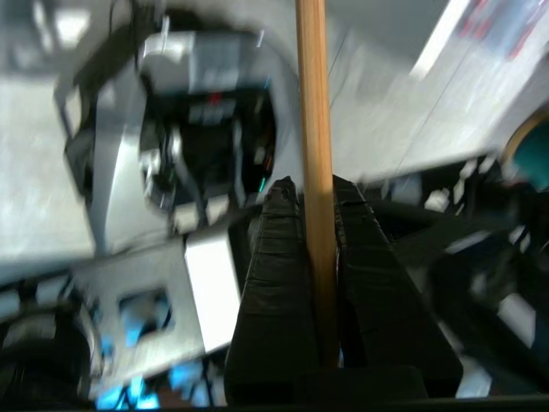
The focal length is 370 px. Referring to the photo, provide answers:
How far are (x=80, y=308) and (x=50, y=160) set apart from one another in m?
0.73

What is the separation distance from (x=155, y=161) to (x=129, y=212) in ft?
0.43

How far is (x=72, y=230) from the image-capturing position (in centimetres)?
110.8

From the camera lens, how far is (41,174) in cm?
97.1

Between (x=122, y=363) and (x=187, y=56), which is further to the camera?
(x=187, y=56)

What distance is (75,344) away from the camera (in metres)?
0.34

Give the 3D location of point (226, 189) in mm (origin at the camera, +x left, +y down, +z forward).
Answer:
(117, -39, 901)

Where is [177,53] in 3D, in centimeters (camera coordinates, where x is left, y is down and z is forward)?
(17.7, -27.6, 67.6)

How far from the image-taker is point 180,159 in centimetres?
84.8

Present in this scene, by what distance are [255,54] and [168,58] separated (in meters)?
0.17

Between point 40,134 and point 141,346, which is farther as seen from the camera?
point 40,134

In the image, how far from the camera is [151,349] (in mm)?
424

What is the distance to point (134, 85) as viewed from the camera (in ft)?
2.24

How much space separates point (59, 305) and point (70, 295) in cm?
1.5

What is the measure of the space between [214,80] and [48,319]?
53.3 cm

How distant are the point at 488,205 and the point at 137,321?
52.0 cm

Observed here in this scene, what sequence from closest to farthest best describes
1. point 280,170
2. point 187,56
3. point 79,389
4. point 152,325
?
point 79,389, point 152,325, point 187,56, point 280,170

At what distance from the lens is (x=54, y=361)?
12.08 inches

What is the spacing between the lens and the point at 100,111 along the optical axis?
2.315ft

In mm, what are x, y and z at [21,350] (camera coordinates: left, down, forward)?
(210, 120, 306)

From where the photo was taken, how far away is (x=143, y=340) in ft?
1.37

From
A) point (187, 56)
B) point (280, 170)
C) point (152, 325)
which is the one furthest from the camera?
point (280, 170)

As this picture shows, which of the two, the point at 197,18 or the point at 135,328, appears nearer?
the point at 135,328
